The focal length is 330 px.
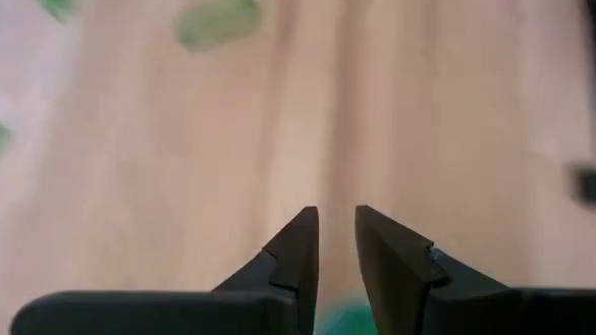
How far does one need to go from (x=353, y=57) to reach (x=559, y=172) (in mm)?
168

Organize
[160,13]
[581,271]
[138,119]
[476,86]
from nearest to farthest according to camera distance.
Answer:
1. [581,271]
2. [476,86]
3. [138,119]
4. [160,13]

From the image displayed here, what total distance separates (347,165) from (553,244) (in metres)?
0.14

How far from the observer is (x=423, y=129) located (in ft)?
0.79

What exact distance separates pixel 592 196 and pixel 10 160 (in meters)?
0.43

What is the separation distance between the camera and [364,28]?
0.876 feet

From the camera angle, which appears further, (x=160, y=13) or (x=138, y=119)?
(x=160, y=13)

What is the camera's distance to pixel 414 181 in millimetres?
231

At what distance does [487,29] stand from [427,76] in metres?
0.06

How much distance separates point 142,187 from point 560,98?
1.042 ft

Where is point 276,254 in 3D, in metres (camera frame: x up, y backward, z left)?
(-0.019, -0.071, 0.005)

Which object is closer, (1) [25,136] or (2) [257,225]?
(2) [257,225]

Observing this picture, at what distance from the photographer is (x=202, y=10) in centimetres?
28.9

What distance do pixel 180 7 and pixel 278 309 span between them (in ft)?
1.03

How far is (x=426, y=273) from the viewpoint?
0.205 ft

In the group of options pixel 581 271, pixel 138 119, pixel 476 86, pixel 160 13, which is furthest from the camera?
pixel 160 13

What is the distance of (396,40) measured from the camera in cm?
26.1

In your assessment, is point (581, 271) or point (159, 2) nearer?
point (581, 271)

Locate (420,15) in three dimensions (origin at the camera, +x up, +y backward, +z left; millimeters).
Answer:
(123, -264, -99)

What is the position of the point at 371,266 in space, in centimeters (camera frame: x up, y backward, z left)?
(-2.6, -8.7, -1.9)

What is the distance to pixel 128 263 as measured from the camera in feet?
0.79

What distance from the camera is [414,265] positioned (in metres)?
0.07

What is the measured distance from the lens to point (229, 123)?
0.26m
